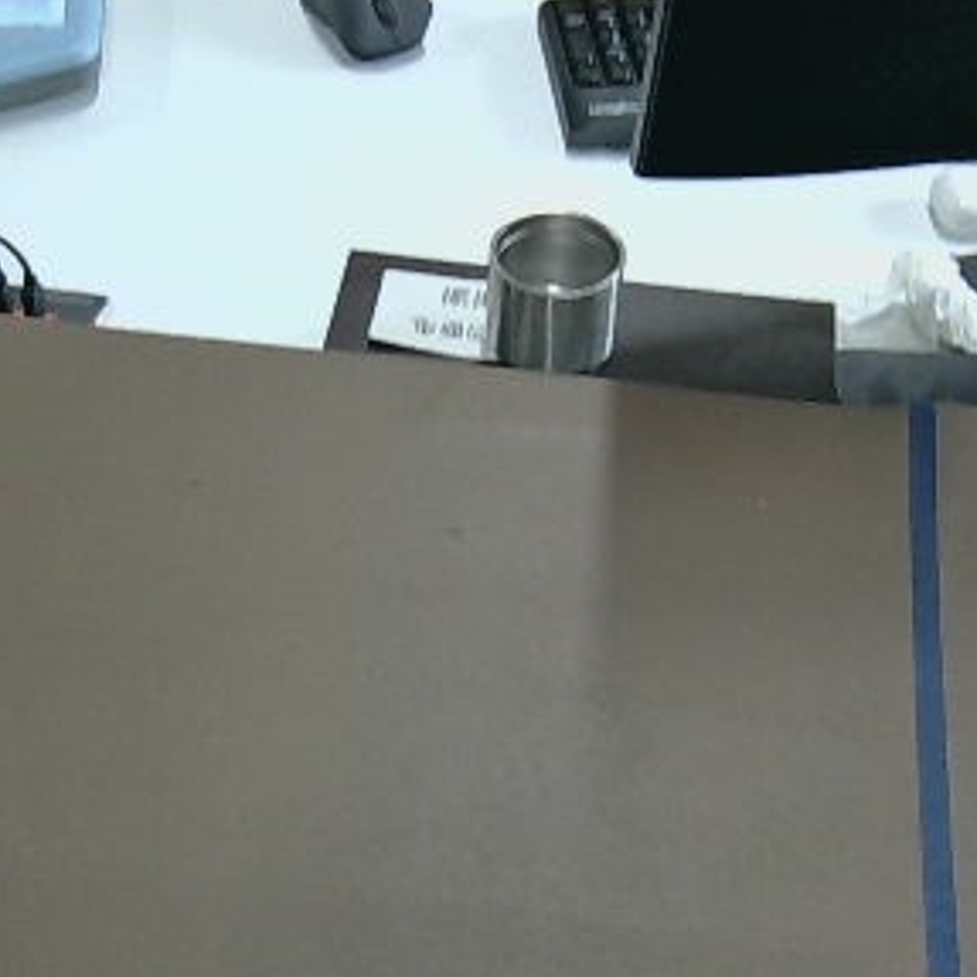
What depth would a depth sensor at the camera report for the cup?
A: 121 cm
B: 66 cm

B

Can you estimate how wide the cup actually is?
A: 26 cm
B: 15 cm
C: 5 cm
D: 9 cm

C

